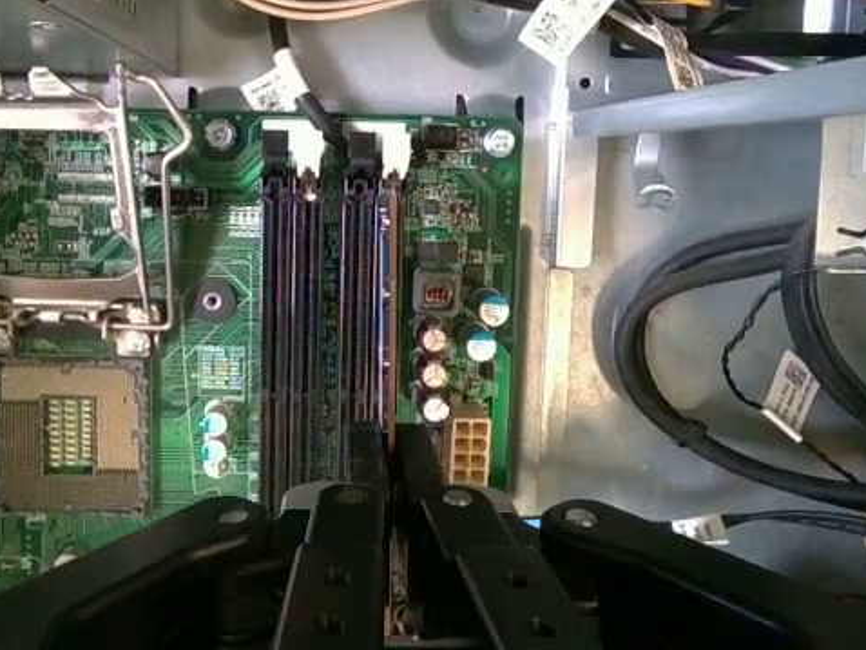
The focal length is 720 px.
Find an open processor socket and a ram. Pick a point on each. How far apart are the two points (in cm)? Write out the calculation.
Open processor socket: pixel (69, 435), depth ≈ 18.8 cm
Ram: pixel (392, 306), depth ≈ 17.3 cm
Gap across the image ≈ 9.1 cm
Depth gap = 18.8 − 17.3 = 1.5 cm
Straight-line distance = √(gap across the image² + depth gap²) = √(9.1² + 1.5²) = 9.2 cm
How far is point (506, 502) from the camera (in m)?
0.118
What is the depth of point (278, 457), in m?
0.186
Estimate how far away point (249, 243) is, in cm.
18.6
